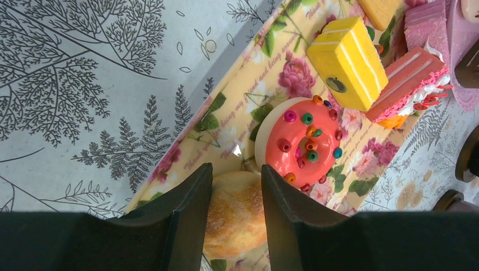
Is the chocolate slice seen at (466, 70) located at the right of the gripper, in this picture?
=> yes
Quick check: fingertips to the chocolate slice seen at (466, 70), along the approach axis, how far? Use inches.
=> 6.7 inches or so.
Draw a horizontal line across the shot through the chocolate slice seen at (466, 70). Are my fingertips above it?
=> No.
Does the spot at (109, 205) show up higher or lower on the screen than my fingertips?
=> In the photo, the spot at (109, 205) appears lower than the fingertips.
